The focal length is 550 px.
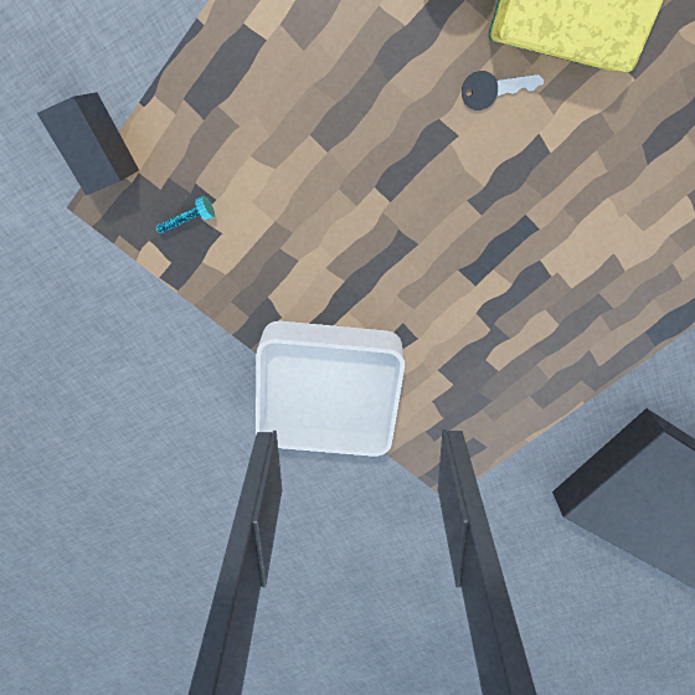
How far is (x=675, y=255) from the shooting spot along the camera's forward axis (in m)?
0.364

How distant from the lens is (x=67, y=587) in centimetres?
54.2

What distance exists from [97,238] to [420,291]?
221mm

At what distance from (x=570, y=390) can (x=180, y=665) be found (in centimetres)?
50.9

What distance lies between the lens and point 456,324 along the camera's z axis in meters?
0.392

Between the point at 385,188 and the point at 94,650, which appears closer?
the point at 385,188

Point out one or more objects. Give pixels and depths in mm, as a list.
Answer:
- box (639, 494): 428 mm
- block (88, 142): 307 mm
- bolt (200, 210): 342 mm
- key (493, 88): 316 mm
- tray (329, 387): 417 mm

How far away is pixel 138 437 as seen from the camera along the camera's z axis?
1.471 feet

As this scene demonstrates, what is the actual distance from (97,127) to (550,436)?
38.4 centimetres

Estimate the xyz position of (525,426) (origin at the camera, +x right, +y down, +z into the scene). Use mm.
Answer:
(141, 63, 435)

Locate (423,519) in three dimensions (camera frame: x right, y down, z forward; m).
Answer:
(0.068, 0.153, 0.487)

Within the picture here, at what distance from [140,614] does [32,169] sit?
0.441 meters

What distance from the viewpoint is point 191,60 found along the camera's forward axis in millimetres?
314

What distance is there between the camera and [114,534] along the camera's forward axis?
0.504 meters

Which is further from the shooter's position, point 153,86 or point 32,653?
point 32,653

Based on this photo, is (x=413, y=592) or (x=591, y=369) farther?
(x=413, y=592)

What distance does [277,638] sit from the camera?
57.4 cm

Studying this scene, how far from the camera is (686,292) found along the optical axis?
37.7 cm
